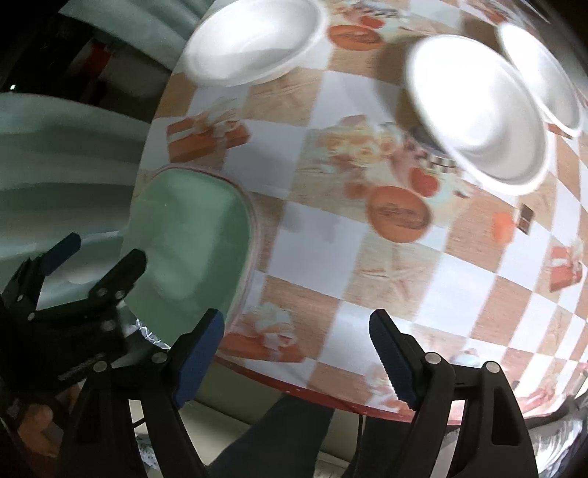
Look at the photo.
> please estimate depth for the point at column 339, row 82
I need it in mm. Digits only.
140
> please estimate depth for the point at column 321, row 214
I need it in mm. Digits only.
166
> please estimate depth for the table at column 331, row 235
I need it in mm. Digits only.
167
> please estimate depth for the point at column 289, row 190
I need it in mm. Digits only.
168
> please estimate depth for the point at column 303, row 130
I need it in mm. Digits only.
156
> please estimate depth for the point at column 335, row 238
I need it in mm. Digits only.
167
